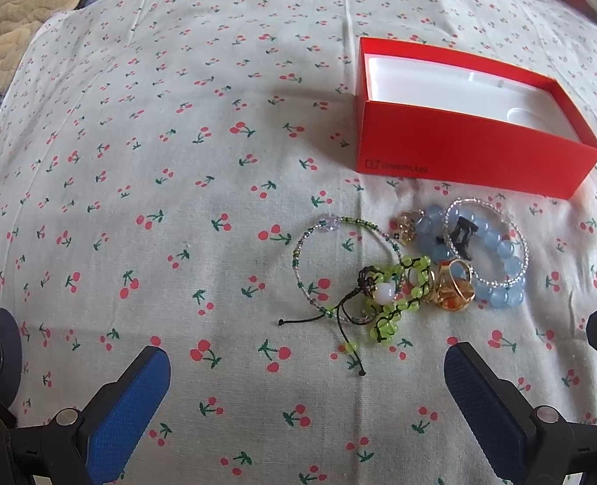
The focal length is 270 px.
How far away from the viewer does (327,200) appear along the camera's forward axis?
7.51 inches

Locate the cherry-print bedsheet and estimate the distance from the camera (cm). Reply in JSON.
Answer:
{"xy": [133, 172], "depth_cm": 21.1}

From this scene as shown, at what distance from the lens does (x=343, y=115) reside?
0.758ft

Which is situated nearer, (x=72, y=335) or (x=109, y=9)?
(x=72, y=335)

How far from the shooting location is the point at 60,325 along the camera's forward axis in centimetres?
16.1

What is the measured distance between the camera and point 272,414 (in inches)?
5.19

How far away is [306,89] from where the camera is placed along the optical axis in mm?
243

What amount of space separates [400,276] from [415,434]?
8.1 centimetres

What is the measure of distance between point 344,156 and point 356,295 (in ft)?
0.324

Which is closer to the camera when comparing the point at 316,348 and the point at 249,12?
the point at 316,348

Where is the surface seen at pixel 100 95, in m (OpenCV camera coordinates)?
(-0.217, -0.160, 0.275)

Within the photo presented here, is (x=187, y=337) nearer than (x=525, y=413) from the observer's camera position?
No

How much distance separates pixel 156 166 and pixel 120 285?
0.290 feet

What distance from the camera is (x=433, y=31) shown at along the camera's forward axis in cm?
29.0

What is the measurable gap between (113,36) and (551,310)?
23.64 inches

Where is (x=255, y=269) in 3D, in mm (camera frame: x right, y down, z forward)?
(-23, 15, 173)

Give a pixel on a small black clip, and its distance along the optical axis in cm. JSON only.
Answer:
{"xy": [461, 236], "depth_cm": 16.9}

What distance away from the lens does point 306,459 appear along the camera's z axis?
120mm

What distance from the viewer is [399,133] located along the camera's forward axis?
0.565 ft
